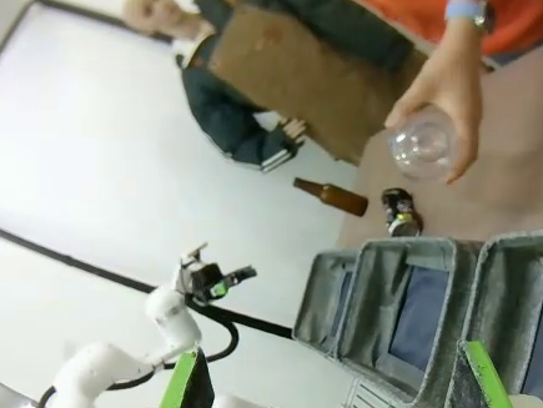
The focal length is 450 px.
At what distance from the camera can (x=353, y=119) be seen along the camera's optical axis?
55.91 inches

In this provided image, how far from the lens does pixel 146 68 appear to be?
1.60m

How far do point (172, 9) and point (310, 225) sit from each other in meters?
0.87

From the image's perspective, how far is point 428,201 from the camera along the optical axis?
0.82 m

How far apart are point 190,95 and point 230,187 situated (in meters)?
0.34

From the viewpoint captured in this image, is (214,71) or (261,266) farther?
(261,266)

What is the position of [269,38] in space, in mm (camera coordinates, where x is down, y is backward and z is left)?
(-508, -1334, 15)

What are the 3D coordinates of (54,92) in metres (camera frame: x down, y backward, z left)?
(-0.417, -1.540, 0.815)

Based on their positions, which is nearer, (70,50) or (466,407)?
(466,407)

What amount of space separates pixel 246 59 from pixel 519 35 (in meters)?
0.87

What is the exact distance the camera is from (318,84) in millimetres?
1373

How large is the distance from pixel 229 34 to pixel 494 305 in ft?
3.80

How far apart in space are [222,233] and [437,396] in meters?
1.12

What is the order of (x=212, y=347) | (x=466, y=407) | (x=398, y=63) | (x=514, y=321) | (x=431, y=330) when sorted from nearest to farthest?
(x=466, y=407) < (x=514, y=321) < (x=431, y=330) < (x=398, y=63) < (x=212, y=347)

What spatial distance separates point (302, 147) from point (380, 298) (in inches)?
36.18

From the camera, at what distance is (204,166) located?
156.8cm

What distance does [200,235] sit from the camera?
1.53 m

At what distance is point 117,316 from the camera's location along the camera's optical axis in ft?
4.98

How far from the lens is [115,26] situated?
161.2 cm

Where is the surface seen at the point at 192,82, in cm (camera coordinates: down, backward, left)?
(-39.1, -142.9, 25.8)

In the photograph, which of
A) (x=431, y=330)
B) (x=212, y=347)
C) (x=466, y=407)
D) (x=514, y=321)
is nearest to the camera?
(x=466, y=407)

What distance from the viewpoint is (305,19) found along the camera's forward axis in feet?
4.42
